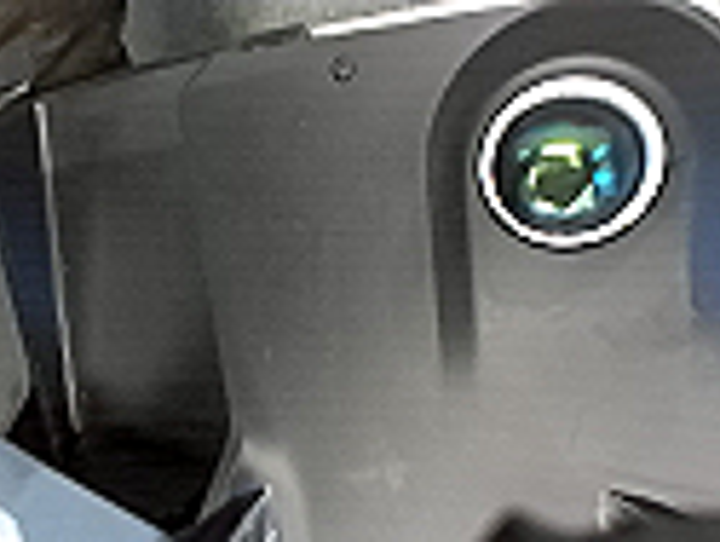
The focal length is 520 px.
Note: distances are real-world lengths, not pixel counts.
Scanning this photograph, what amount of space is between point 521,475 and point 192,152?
0.661ft

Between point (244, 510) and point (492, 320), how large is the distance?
0.117m

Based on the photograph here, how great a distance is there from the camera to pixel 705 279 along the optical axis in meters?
0.154

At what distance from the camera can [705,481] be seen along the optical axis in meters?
0.171

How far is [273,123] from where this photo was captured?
0.219m

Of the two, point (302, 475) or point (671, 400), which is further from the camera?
point (302, 475)

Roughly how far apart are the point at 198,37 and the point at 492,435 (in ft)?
1.084

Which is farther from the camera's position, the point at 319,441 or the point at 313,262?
the point at 319,441

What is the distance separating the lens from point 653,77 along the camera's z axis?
0.146 metres

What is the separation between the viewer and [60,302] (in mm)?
384

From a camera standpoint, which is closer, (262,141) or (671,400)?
(671,400)

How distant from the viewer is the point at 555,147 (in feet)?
0.482

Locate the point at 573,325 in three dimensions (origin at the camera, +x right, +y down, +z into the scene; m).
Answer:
(0.073, 0.019, 0.178)

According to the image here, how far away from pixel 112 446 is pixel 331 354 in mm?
239

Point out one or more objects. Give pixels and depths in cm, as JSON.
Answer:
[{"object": "bag", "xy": [2, 49], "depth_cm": 34.6}]

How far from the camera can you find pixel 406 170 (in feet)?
0.634

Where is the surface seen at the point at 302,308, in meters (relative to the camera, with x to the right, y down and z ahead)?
(-0.026, 0.017, 0.235)

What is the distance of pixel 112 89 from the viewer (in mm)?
337
